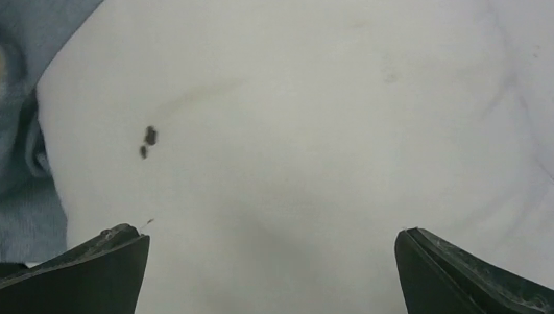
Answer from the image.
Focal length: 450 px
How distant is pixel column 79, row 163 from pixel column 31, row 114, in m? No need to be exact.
The distance is about 0.07 meters.
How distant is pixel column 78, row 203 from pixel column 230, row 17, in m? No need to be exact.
The distance is about 0.13 meters.
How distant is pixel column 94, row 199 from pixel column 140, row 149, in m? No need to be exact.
The distance is about 0.04 meters.
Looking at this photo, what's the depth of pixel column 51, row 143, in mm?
270 millimeters or so.
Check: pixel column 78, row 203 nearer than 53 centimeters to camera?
yes
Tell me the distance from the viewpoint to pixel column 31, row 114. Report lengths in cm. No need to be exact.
Its depth is about 30 centimeters.
